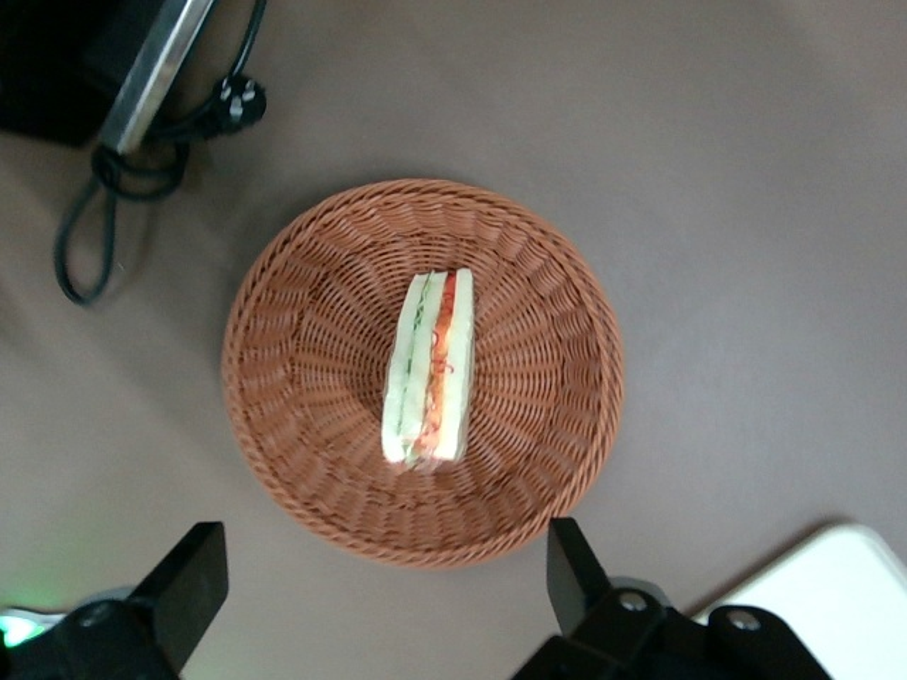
Input: The round reddish-brown wicker basket: how wide?
Output: 0.291 metres.
Input: How wide is the sandwich where the fingers would close on it?
Output: 0.057 metres.
Input: the depth at the round reddish-brown wicker basket?
Output: 0.447 metres.
Input: Distance from the tray located at (852,575) to the sandwich located at (427,369)?
Output: 0.424 metres.
